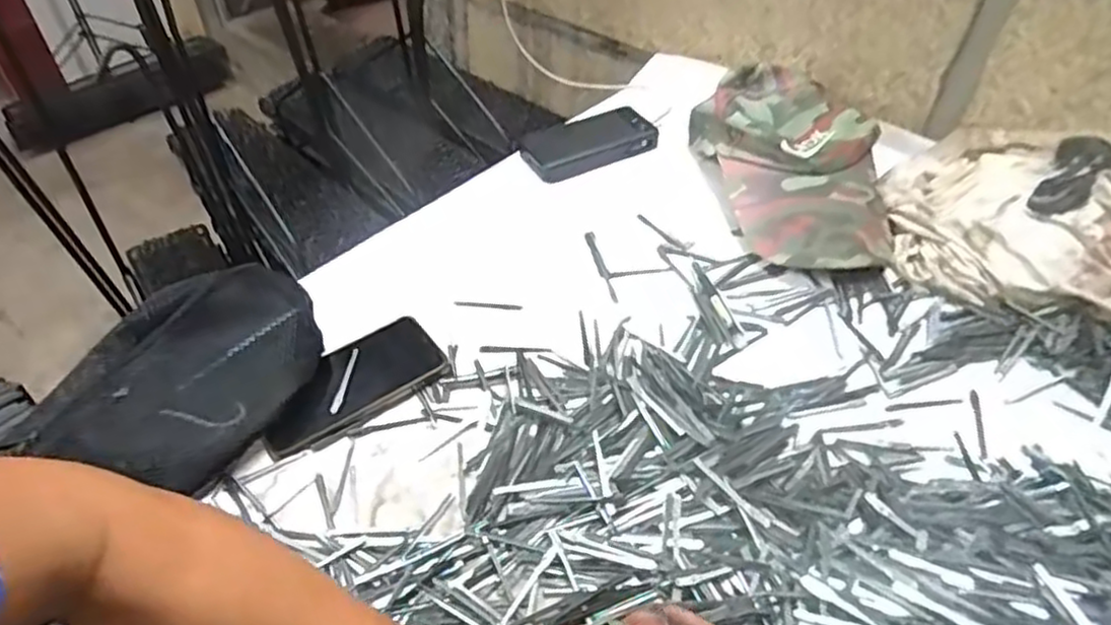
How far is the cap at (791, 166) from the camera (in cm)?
74.4
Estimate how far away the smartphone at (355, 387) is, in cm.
60.6
